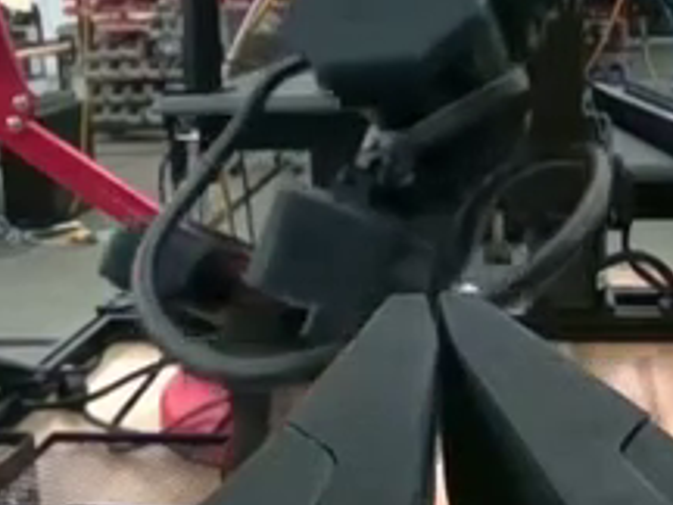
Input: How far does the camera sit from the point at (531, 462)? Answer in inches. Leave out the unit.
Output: 2.8
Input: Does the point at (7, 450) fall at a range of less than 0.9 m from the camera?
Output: yes
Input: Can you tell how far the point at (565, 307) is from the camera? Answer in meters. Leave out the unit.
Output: 0.760
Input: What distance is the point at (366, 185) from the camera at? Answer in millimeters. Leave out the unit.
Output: 323
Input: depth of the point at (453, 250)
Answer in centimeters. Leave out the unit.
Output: 32.5
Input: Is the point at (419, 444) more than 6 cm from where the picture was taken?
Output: yes
